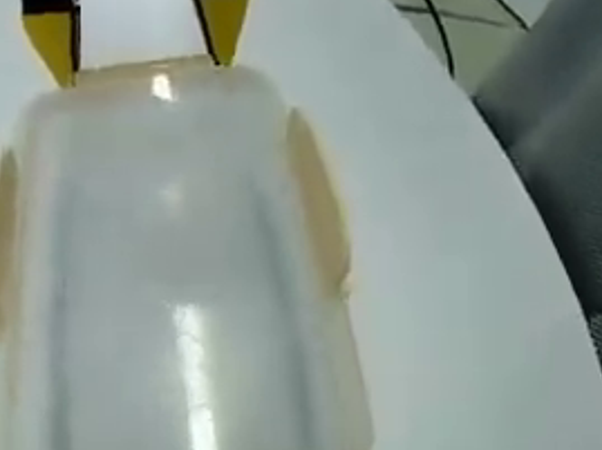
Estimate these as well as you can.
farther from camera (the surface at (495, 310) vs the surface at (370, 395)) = surface at (495, 310)
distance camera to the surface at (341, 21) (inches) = 15
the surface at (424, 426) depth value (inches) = 7
